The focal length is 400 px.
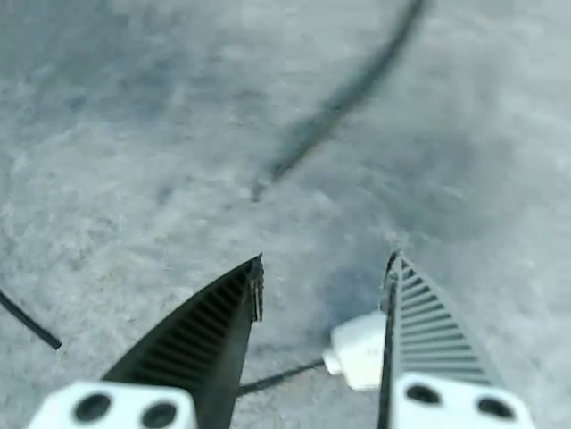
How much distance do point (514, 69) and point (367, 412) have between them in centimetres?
18.6

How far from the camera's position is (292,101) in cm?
18.4

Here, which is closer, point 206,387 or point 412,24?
point 206,387

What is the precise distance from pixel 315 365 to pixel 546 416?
5.09 inches

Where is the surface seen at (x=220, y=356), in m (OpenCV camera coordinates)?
(-0.015, 0.033, 0.093)

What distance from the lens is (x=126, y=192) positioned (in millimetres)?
199

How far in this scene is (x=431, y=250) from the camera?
198mm

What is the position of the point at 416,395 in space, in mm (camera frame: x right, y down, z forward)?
(25, 35, 77)

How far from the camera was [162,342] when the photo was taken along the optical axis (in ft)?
0.304

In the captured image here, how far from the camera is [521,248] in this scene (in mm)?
195

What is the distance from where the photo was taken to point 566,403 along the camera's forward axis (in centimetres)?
21.6

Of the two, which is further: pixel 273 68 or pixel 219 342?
pixel 273 68

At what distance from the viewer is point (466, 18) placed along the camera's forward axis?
0.555 ft

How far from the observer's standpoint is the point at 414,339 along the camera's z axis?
0.091 metres

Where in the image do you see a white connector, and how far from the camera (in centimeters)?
(361, 351), 18.9 centimeters

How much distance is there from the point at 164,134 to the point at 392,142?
0.106m

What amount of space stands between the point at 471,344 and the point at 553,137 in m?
0.137
